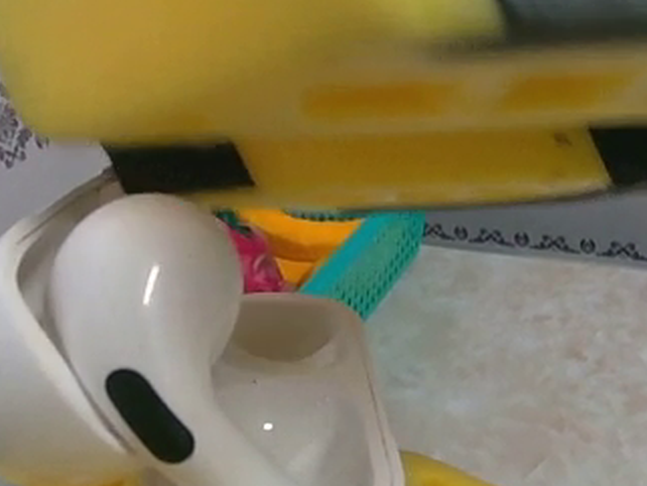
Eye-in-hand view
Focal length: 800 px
Q1. At what distance from the camera does the half-seated earbud seen at (150,303) appear? A rough figure will do.
A1. That's 57 millimetres.

Q2. When you look at this picture and think about how far things are from the camera, which would you say is nearer, pixel (641,406) or pixel (156,366)?
A2. It's pixel (156,366).

Q3. Tell me the distance from the viewpoint to pixel (398,11). A rough figure will do.
A3. Depth: 37 millimetres.

Q4. Give the 3D distance separating pixel (156,366) and the half-seated earbud seen at (150,303). A rough figure will do.
A4. 4 millimetres or so.

Q5. camera to pixel (309,456) distance pls
A rough figure will do.
A5. Roughly 67 millimetres.

Q6. How far is pixel (309,456) to pixel (271,404)? A rough figure will do.
A6. ~5 millimetres

